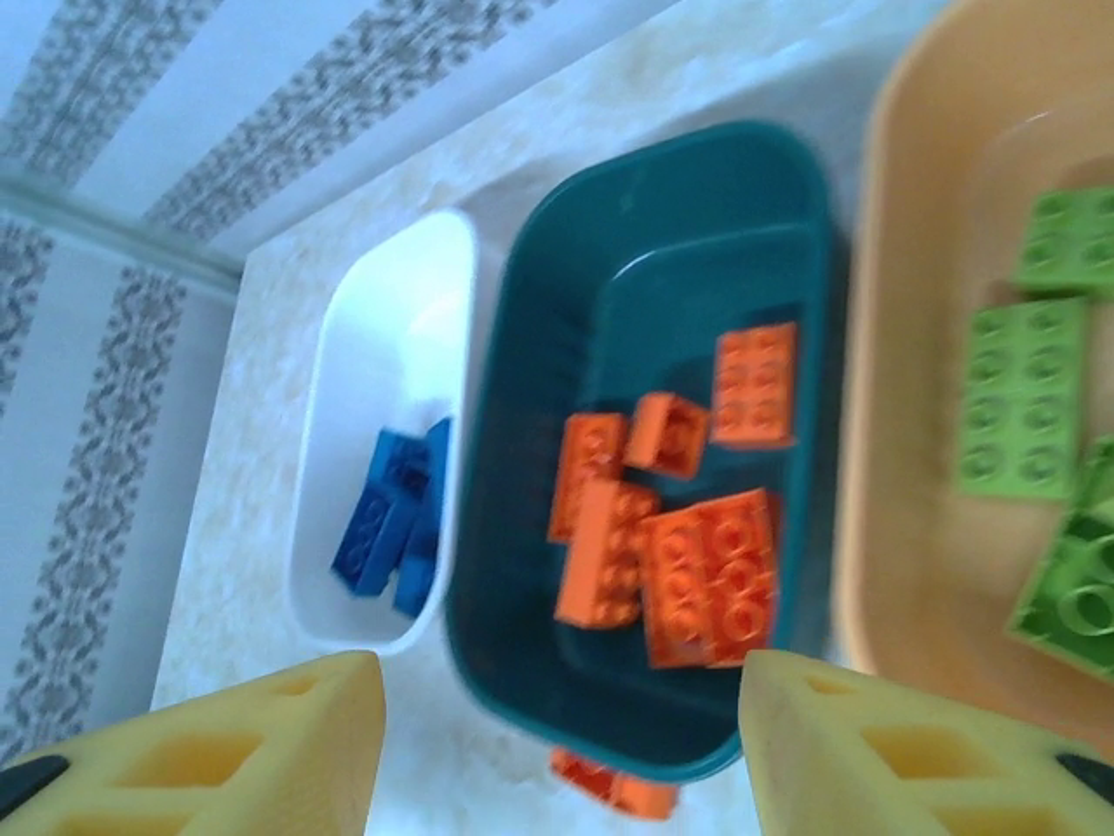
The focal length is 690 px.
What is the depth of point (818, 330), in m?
0.222
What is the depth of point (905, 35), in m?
0.296
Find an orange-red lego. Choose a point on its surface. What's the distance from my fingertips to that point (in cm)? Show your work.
Where the fingertips would meet: at (561, 684), depth: about 9.3 cm
Orange-red lego: at (601, 584), depth: about 29.9 cm
Ahead = object depth - fingertip depth = 29.9 - 9.3 = 20.6 cm
Right of the fingertips: about 1.9 cm
Down from the fingertips: about 3.4 cm
Total distance = sqrt(ahead^2 + right^2 + down^2) = sqrt(20.6^2 + 1.9^2 + 3.4^2) = 21.0 cm
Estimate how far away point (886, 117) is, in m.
0.222
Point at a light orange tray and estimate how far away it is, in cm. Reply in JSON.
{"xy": [996, 112], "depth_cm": 24.3}
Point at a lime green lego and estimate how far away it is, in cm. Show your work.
Position in the image: (1022, 387)
Edges: (1014, 497), (1029, 303)
Size in pixels = sqrt((1029 - 1014)^2 + (497 - 303)^2) = 195 px
Real size: about 6.3 cm
Distance = focal length * real size / size in pixels = 690 * 6.3 / 195 = 22.3 cm
